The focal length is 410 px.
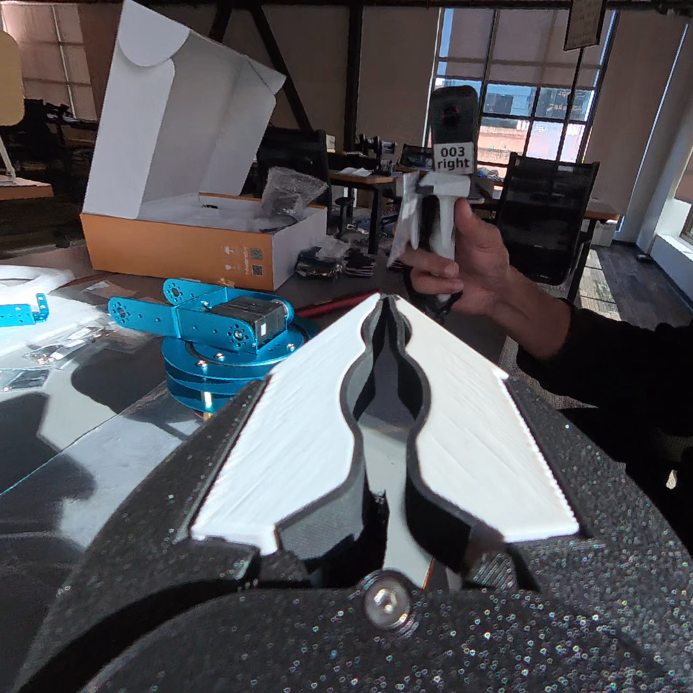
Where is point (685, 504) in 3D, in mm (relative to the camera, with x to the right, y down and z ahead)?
(303, 139, 334)

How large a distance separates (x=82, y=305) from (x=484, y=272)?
48.6cm

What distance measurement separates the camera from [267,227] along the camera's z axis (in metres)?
0.756

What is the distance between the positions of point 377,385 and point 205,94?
25.07 inches

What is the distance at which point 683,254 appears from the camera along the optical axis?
3.424 meters

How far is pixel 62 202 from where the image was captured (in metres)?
4.323

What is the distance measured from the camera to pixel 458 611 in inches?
1.97

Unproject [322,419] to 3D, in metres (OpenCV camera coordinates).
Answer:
(-0.004, 0.015, 0.085)

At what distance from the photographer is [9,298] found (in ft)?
1.738

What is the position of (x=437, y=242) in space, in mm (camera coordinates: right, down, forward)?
(84, -95, 356)

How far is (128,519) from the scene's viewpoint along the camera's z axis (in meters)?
0.070

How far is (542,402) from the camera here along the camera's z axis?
84 mm

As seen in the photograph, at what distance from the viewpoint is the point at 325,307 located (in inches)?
21.91

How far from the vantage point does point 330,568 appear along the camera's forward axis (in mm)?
237

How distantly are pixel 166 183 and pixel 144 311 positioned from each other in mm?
567

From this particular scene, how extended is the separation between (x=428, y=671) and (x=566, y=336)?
0.453m
